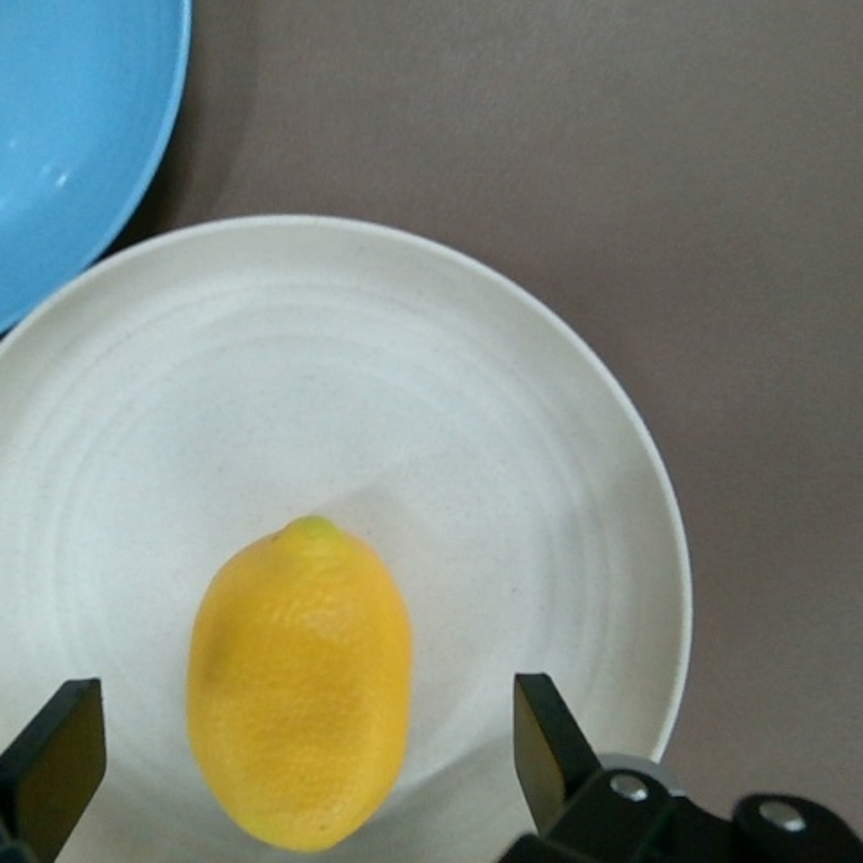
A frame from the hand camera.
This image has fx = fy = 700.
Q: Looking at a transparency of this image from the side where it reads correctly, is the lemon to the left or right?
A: Left.
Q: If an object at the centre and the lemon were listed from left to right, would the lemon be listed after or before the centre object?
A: Before.
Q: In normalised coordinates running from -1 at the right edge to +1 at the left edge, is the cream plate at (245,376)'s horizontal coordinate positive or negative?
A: Positive.
